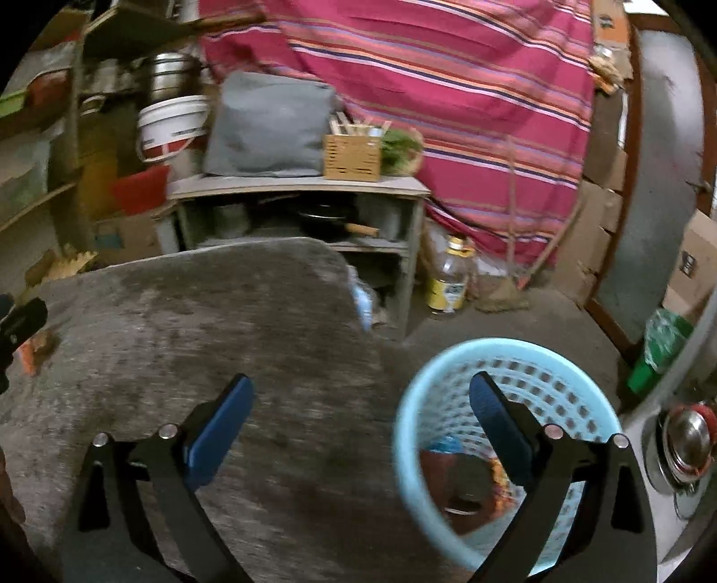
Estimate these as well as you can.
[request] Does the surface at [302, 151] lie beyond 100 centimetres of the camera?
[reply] No.
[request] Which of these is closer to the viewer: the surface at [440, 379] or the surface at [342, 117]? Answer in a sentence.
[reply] In the depth comparison of the surface at [440, 379] and the surface at [342, 117], the closer one is the surface at [440, 379].
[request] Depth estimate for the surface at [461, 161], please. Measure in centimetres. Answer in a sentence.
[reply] The distance from the camera to the surface at [461, 161] comes out to 102.9 centimetres.
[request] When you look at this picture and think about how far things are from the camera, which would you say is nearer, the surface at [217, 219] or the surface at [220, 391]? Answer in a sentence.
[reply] Weighing the surface at [217, 219] against the surface at [220, 391] for camera distance, the nearer is the surface at [220, 391].
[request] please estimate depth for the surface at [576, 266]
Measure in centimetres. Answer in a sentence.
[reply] Along the camera's viewing axis, the surface at [576, 266] is 123.5 centimetres out.
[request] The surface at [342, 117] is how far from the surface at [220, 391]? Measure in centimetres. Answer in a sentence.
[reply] As the crow flies, the surface at [220, 391] to the surface at [342, 117] is 83.9 centimetres.
